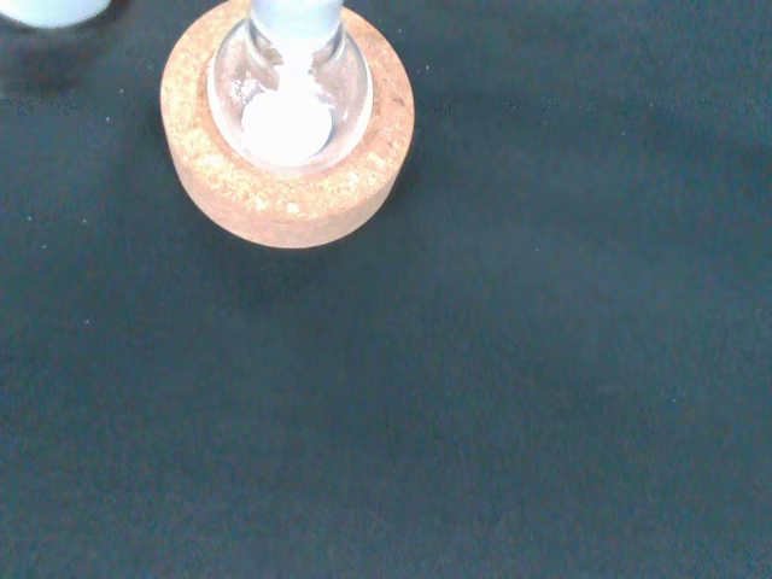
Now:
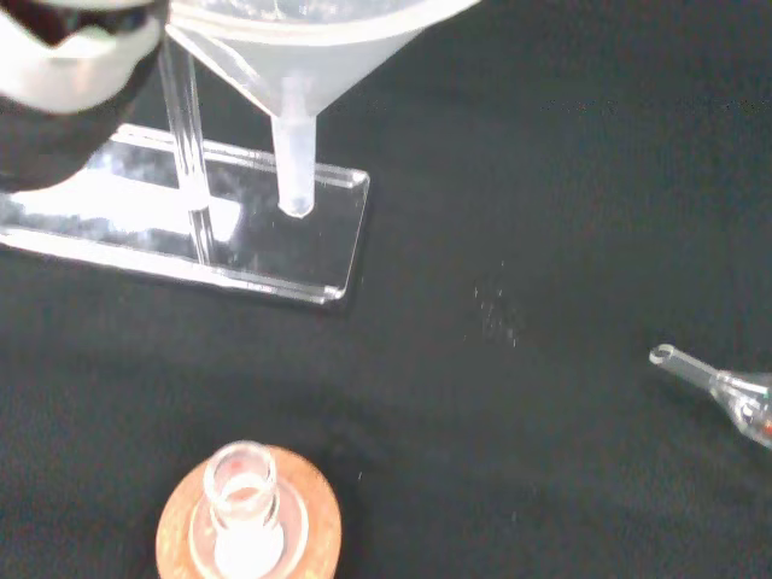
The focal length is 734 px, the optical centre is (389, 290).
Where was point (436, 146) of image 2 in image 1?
out of view
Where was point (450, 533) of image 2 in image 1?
[541, 148]
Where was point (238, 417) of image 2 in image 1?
out of view
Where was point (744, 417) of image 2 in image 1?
out of view
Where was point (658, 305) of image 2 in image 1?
out of view
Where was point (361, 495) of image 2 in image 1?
[428, 92]
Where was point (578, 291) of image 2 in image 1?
out of view
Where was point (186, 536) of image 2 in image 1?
[203, 95]
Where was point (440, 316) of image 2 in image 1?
out of view
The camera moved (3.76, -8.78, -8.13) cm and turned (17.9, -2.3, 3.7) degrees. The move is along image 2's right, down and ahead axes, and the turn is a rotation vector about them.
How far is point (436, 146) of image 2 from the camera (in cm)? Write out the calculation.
In image 1: out of view, so can't triangulate
Estimated depth: about 50.2 cm
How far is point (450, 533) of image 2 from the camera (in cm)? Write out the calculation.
In image 1: (541, 148)
Lens distortion: small
With the camera's turn undone = (541, 148) rotated by (-17.9, 2.3, -3.7) degrees = (568, 369)
Disparity in y = 369 - 533 = -164 px
Pixels from centre = 369 - 290 = 79 px
Depth = (focal length * move down - pixels from centre * move ahead) / disparity = (734 * (-8.78) - 79 * (-8.13)) / (-164) = (-6444.52 - (-642.27)) / (-164) = -5802.25 / (-164) = 35.4 cm
